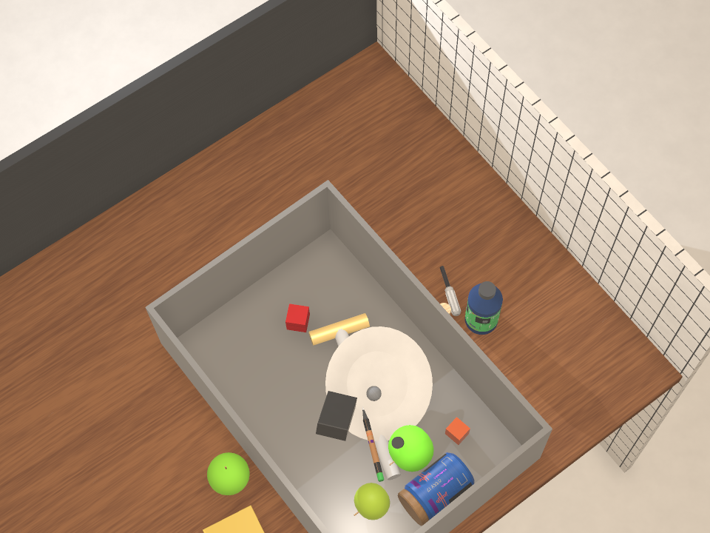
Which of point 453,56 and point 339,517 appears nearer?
point 339,517

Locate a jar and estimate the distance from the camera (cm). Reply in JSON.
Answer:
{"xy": [435, 488], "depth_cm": 203.6}

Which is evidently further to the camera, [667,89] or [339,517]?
[667,89]

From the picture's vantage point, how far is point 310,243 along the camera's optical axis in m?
2.32

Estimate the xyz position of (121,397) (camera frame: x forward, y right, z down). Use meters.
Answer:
(2.197, -0.424, 0.237)

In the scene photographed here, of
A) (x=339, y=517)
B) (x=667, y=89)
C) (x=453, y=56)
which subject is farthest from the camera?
(x=667, y=89)

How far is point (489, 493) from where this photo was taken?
80.72 inches

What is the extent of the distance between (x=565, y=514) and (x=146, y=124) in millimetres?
1276

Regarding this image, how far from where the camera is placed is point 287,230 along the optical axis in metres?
2.21

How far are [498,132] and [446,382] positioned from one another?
477 millimetres

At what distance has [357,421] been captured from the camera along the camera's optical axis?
2.12m

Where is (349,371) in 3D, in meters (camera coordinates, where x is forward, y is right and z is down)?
(2.130, -0.010, 0.184)

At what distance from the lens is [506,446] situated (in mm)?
2141

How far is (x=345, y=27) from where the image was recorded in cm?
240.0

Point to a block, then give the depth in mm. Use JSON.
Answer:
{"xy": [336, 415], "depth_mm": 2036}

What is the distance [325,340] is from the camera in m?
2.22

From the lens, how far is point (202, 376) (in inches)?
79.94

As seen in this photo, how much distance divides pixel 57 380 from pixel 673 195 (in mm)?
1632

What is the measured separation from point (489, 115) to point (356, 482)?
0.72m
